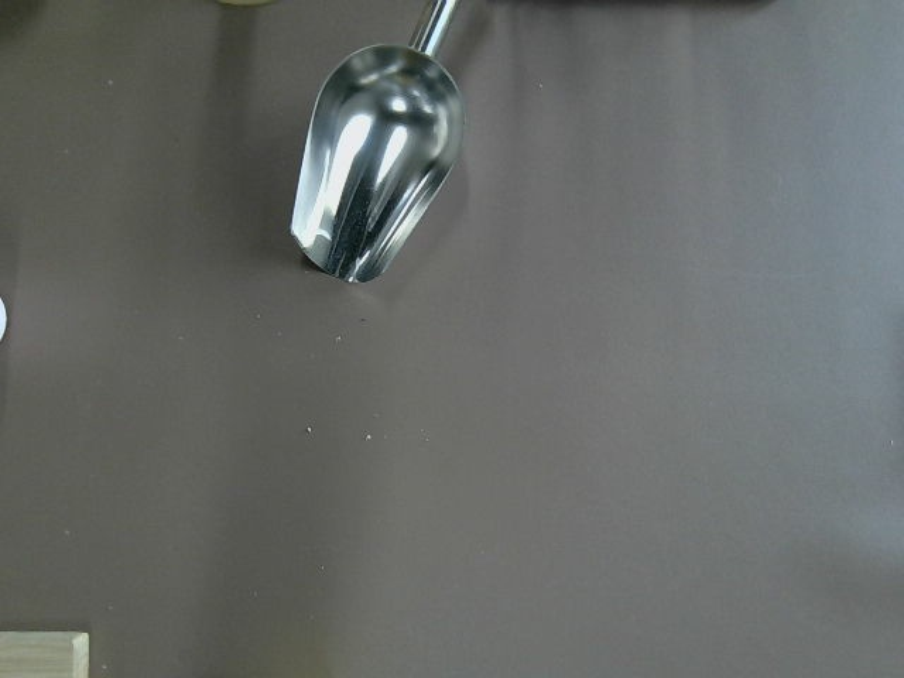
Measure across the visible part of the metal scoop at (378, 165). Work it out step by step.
Actual span: about 14.6 cm
Edges: (355, 280), (403, 46)
Span in pixels = sqrt((403 - 355)^2 + (280 - 46)^2) = 239 px
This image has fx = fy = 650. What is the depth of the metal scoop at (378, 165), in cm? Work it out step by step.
Depth = focal length * actual span / span in pixels = 650 * 14.6 / 239 = 39.7 cm
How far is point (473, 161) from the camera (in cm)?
44.1
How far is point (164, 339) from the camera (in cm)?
43.7
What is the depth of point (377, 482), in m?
0.421
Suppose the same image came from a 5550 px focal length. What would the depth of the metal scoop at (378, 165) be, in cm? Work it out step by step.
Depth = focal length * actual span / span in pixels = 5550 * 14.6 / 239 = 339.0 cm
